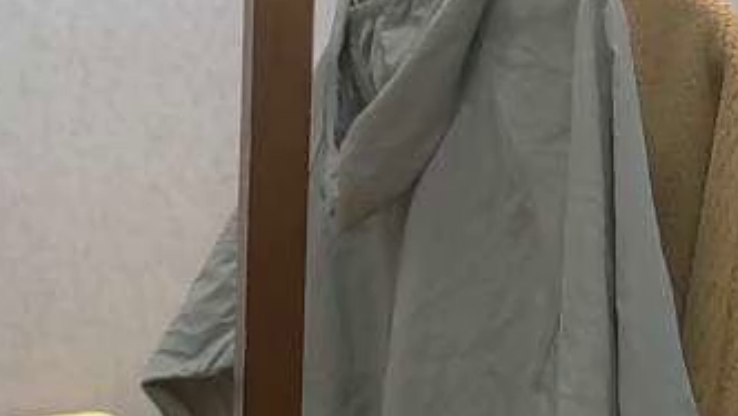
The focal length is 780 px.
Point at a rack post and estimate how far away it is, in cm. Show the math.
Position in the image: (272, 174)
Endpoints: (241, 146), (308, 148)
Span in the image = √((308 − 241)² + (148 − 146)²) = 67 px
Real span ≈ 4.5 cm
Distance from the camera = focal length × real span ÷ span in the image = 780 × 4.5 ÷ 67 = 52.4 cm
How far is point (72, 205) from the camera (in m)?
1.603
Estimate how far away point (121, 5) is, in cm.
163.7
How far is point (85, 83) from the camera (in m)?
1.608
